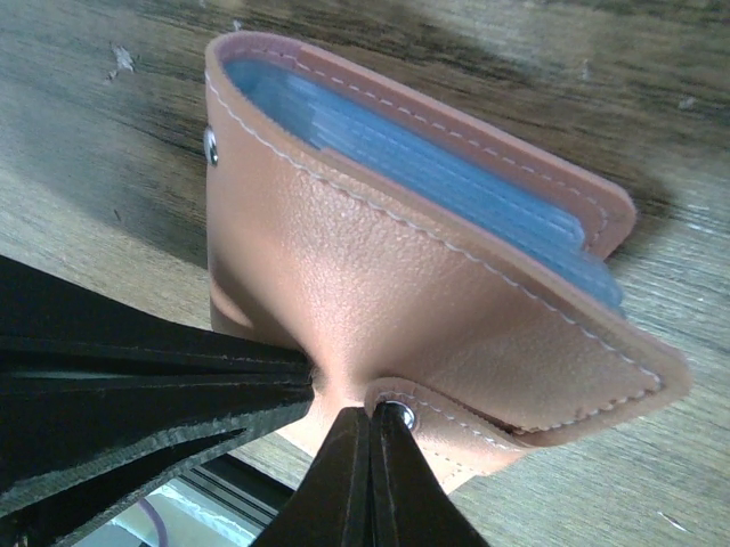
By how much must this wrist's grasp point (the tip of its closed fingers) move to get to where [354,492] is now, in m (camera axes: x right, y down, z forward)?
(-0.003, -0.003, -0.033)

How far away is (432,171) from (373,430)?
48 millimetres

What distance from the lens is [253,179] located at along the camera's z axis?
8.0 cm

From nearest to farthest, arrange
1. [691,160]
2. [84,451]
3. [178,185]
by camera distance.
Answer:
1. [691,160]
2. [84,451]
3. [178,185]

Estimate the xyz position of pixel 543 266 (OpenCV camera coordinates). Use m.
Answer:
(0.027, -0.001, 0.067)

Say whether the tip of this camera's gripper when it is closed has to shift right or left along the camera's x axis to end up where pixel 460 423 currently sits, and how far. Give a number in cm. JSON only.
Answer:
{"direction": "right", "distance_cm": 1.8}

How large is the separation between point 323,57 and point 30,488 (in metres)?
0.08

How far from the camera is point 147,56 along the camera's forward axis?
0.08 metres

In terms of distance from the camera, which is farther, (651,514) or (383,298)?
(651,514)

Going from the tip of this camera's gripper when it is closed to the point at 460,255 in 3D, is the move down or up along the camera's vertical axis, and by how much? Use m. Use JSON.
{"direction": "up", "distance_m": 0.037}

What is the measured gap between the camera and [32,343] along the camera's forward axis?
0.262 ft

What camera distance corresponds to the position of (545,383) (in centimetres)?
7.5

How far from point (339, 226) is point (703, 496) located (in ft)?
0.31

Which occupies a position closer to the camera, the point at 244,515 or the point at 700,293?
the point at 700,293

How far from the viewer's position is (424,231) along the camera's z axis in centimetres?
7.0

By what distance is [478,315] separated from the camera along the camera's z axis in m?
0.07

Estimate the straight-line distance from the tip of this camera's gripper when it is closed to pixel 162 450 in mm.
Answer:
49

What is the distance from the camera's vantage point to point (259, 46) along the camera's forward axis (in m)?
0.07

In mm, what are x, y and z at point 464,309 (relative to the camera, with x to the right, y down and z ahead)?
(17, 6, 75)

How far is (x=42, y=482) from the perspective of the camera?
7.1 centimetres

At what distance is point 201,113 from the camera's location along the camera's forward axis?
0.277 feet

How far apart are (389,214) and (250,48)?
34 mm

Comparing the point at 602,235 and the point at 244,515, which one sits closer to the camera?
the point at 602,235

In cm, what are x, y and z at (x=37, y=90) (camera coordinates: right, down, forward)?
(-7.5, -4.2, 10.1)

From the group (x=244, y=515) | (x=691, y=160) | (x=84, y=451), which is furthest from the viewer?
(x=244, y=515)

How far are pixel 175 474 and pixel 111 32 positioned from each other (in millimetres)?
95
